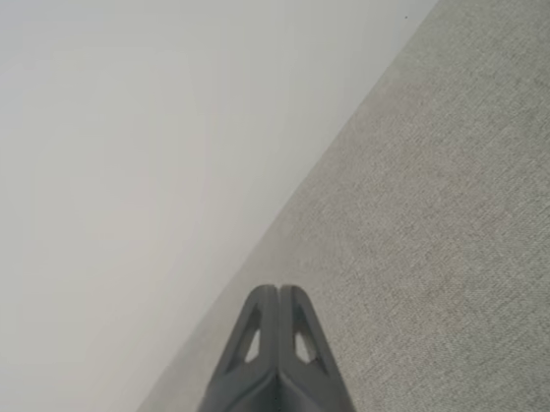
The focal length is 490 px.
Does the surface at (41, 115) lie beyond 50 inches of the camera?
no
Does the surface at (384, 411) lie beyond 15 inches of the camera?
no
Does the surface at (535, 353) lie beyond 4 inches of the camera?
yes
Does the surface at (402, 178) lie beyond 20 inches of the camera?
no
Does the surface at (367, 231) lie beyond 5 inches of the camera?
yes
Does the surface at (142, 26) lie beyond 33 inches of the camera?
no
